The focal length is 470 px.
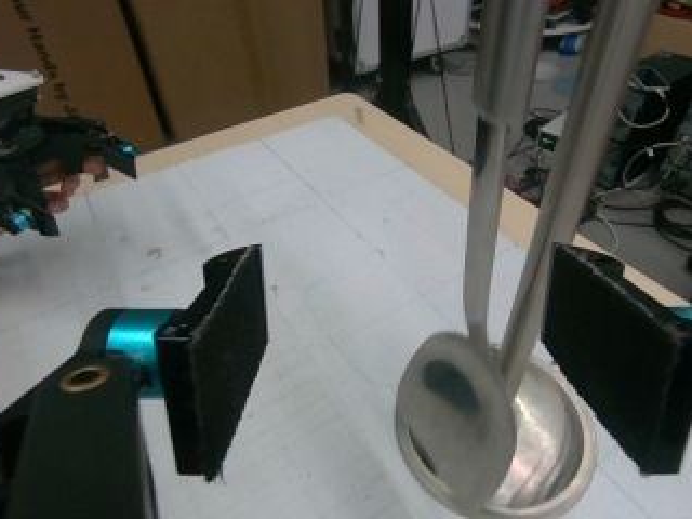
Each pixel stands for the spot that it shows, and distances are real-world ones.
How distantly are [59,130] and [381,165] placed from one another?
370 mm

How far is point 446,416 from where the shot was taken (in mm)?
295

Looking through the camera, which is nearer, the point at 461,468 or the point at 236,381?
the point at 236,381

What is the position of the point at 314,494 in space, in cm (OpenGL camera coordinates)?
(-2.2, -16.3, -32.6)

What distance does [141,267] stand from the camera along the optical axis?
51.5 cm

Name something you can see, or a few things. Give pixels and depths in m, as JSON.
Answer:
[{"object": "steel ladle", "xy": [459, 416], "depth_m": 0.280}]

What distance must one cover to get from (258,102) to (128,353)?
2182 mm

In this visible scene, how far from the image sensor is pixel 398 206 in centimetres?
56.5

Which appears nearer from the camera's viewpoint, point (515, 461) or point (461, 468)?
point (461, 468)

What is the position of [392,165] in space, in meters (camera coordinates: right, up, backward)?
(0.063, 0.127, -0.633)

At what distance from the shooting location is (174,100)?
6.234 ft

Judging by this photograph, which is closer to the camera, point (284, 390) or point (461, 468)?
point (461, 468)

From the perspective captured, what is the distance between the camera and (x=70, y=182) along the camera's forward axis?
18.56 inches

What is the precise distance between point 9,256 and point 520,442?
568 millimetres

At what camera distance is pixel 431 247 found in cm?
50.5

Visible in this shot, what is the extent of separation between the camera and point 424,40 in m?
2.214

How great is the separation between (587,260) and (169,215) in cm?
56.2

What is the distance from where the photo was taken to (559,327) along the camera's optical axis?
0.096 meters
